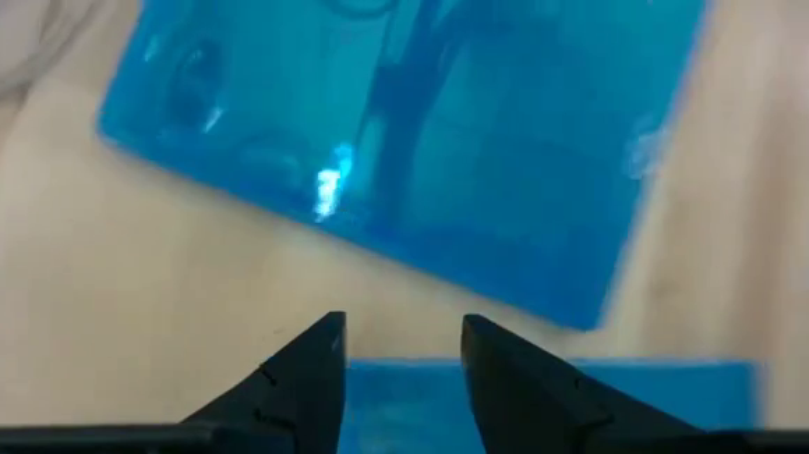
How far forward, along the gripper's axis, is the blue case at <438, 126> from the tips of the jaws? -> Around 6.8 cm
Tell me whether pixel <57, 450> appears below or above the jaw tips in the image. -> Below
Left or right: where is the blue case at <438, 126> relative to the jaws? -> Right
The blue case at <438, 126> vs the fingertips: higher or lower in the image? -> Higher
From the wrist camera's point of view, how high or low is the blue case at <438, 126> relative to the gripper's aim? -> 4.4 cm up
